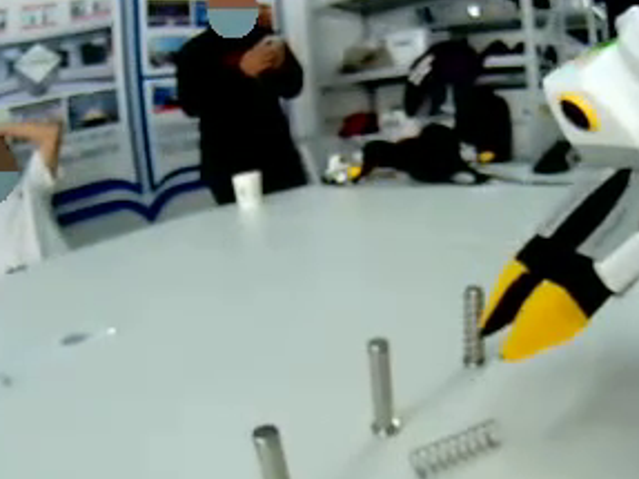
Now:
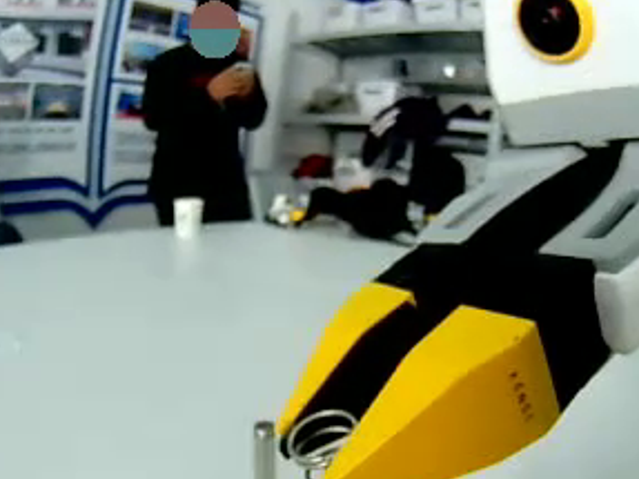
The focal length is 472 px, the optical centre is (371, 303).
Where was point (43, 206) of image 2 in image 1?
[99, 209]
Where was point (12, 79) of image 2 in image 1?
[42, 97]
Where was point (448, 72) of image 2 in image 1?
[473, 12]
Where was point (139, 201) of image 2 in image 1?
[193, 187]
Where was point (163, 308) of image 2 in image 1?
[246, 274]
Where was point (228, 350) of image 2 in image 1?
[318, 300]
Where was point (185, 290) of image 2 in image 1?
[263, 256]
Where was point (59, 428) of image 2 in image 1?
[172, 393]
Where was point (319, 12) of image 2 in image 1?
out of view
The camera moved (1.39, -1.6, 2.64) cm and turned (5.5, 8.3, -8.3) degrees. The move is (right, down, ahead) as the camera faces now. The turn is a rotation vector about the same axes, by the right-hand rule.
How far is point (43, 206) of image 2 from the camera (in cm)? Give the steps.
Same point in image 1: (99, 209)
Lens distortion: too large to triangulate
Estimated depth ≈ 178.5 cm
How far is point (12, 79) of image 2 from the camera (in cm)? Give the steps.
Same point in image 1: (42, 97)
Lens distortion: too large to triangulate
Estimated depth ≈ 143.4 cm
